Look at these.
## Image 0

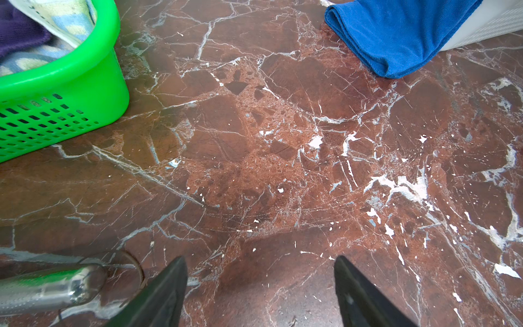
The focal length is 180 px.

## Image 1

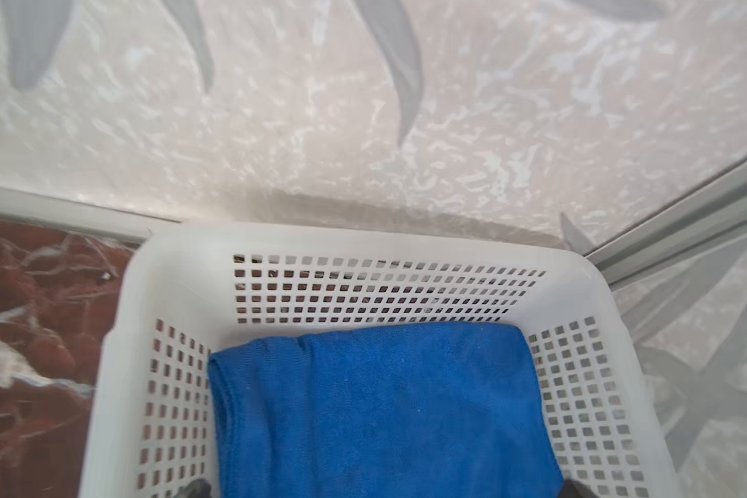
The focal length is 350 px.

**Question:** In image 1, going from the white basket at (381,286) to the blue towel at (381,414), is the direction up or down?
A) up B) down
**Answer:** B) down

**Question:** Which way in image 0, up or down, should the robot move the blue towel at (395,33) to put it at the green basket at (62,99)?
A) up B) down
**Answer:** B) down

